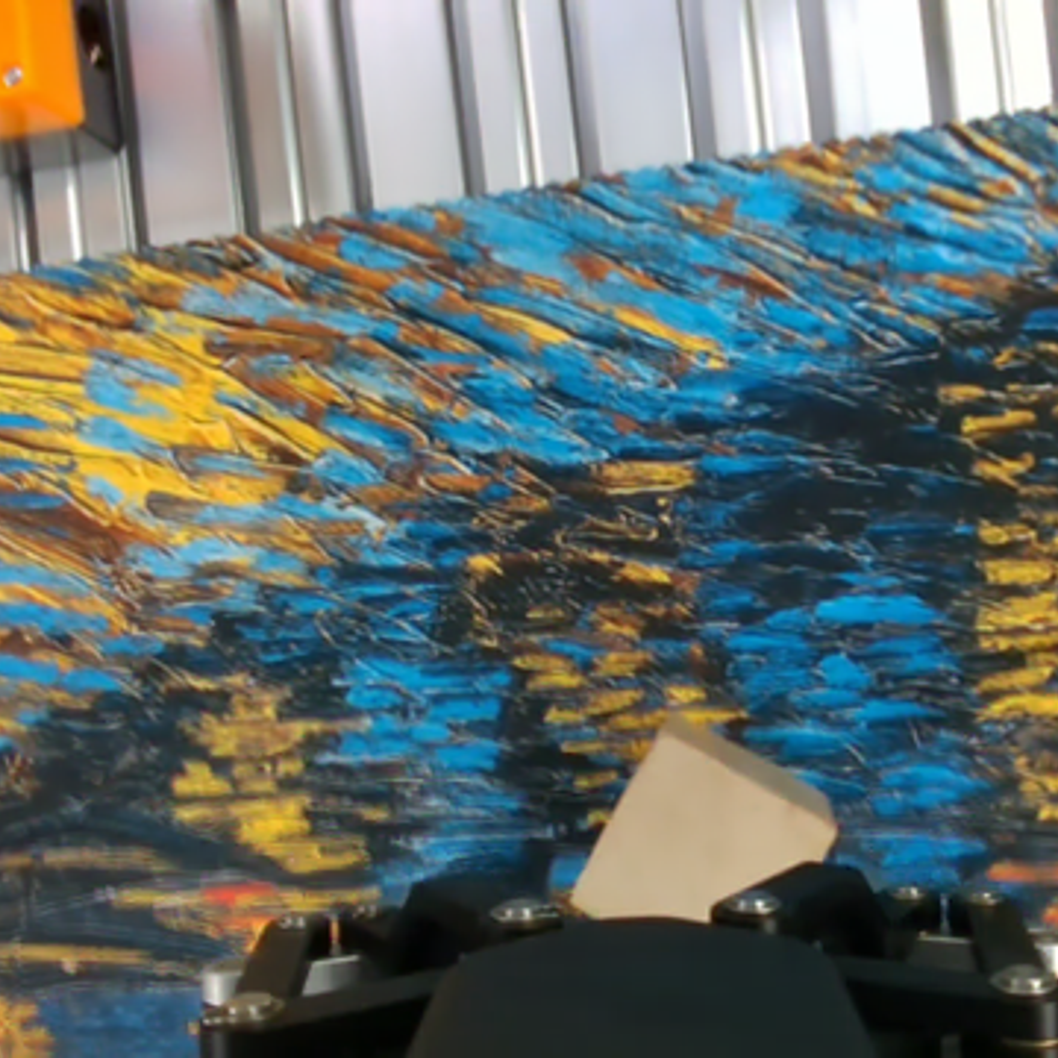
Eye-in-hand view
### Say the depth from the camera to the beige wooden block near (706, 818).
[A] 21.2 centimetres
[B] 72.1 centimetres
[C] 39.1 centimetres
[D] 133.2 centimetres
[C] 39.1 centimetres

